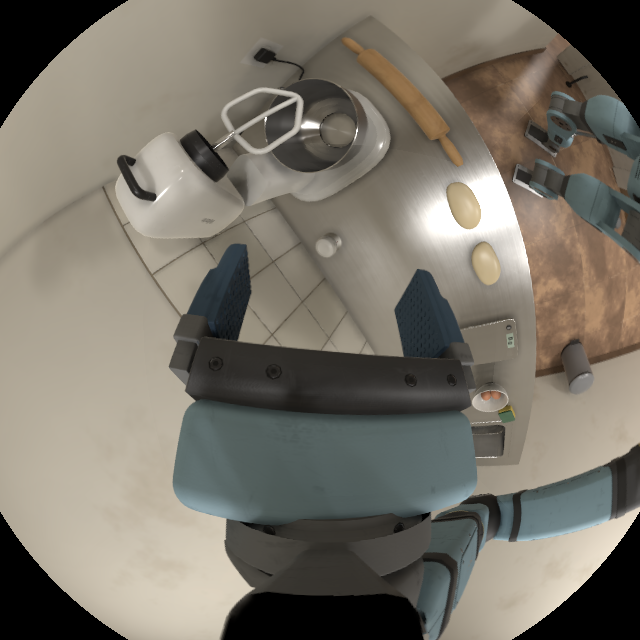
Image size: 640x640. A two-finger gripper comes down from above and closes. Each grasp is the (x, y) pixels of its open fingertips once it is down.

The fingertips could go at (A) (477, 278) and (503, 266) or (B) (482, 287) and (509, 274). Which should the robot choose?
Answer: A

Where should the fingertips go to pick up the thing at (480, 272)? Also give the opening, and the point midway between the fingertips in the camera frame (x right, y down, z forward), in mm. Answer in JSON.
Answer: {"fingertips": [[472, 270], [500, 254]], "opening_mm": 90, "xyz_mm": [425, -147, 453]}

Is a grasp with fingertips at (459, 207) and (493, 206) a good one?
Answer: No

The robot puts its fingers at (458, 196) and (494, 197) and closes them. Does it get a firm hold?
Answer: No

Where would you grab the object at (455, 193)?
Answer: [[446, 207], [481, 203]]

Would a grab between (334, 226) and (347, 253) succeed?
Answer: No

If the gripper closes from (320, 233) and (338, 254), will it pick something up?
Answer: Yes

